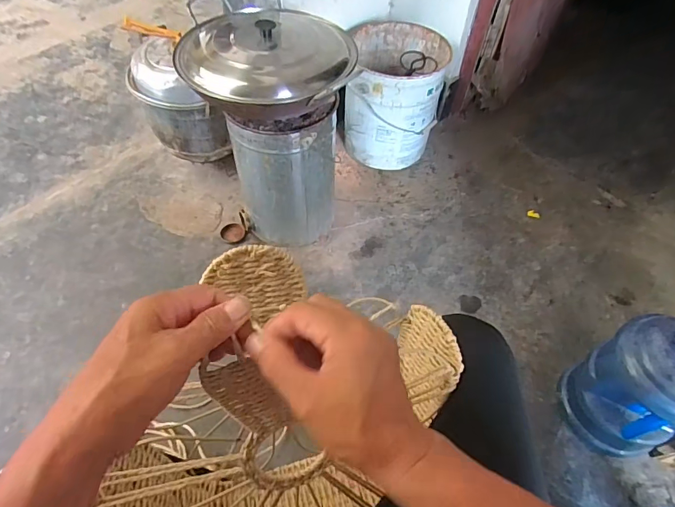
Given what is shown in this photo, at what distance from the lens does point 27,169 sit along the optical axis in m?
1.296

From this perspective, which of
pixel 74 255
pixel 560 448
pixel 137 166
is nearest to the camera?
pixel 560 448

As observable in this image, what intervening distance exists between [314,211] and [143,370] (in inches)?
32.09

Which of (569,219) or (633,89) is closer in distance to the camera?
(569,219)

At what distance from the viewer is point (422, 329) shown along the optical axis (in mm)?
504

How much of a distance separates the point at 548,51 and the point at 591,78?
202mm

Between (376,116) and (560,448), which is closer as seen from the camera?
(560,448)

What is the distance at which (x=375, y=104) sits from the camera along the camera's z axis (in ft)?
3.646

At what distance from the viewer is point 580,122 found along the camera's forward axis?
4.864ft

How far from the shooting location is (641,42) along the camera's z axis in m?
1.400

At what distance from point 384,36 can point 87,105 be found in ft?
3.419

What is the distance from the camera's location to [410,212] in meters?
1.210

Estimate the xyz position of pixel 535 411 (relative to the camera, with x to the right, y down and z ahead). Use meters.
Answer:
(0.422, 0.336, 0.900)

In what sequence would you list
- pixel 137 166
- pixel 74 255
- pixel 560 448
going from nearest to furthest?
1. pixel 560 448
2. pixel 74 255
3. pixel 137 166

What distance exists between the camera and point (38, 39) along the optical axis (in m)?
1.668

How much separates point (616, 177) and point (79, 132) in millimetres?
1706

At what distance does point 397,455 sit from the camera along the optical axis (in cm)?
26.6

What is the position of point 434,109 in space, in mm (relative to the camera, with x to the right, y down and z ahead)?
(271, -403, 1183)

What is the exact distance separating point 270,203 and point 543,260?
0.725 metres

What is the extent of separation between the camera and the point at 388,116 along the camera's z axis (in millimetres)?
1138

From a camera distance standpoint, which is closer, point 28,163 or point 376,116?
point 376,116

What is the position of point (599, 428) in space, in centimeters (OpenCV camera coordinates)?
(49.8, 33.2, 80.2)

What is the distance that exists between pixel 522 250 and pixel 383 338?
97.1cm
